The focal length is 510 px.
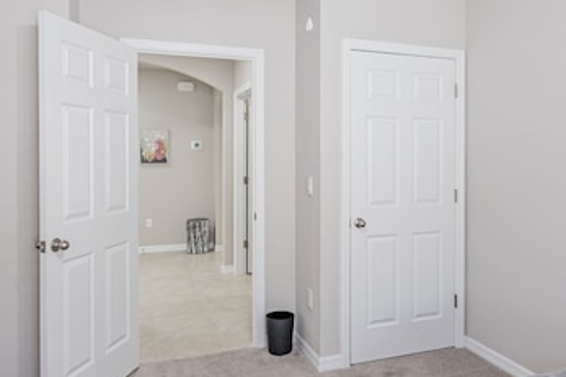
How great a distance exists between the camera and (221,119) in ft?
22.8

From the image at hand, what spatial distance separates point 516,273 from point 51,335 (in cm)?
263

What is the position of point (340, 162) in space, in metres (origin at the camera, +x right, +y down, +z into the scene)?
(0.38, -0.17, 3.32)

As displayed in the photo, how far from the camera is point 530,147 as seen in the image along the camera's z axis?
298cm

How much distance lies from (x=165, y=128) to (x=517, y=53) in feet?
17.4

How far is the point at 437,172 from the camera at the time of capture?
354cm

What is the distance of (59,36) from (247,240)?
3.67 m

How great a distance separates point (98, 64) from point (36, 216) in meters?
0.87

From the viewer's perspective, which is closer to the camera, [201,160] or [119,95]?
[119,95]

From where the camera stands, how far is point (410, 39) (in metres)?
3.41

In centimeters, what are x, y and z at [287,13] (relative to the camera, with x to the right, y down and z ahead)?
(4, -128, 368)

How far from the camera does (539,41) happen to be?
288 centimetres

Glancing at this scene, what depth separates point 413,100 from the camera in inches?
136

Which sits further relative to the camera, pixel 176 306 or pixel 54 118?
pixel 176 306

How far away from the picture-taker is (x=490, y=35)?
3.30 meters

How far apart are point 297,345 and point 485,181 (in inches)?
68.8

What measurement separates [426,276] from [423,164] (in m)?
0.79

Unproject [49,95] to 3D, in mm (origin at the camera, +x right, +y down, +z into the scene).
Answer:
(-1103, -449, 2508)

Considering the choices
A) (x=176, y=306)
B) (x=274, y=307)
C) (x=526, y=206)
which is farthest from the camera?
(x=176, y=306)

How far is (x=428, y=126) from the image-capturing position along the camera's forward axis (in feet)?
11.5

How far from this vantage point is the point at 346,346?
3.39 meters

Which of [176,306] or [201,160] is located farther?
[201,160]

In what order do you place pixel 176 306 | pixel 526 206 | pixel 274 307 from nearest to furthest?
pixel 526 206 < pixel 274 307 < pixel 176 306
